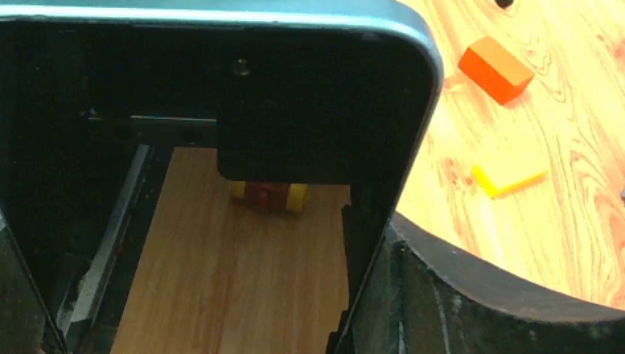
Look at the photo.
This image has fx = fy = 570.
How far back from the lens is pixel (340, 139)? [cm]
9.2 centimetres
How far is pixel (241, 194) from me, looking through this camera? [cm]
10.3 centimetres
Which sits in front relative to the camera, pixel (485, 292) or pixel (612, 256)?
pixel (485, 292)
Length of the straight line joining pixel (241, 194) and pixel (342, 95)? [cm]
3.0 centimetres
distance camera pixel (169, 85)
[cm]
8.1 centimetres
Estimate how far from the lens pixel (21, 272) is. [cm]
11.1 centimetres
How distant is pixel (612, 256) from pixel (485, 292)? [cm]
39.3 centimetres
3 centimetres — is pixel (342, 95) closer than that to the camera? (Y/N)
N
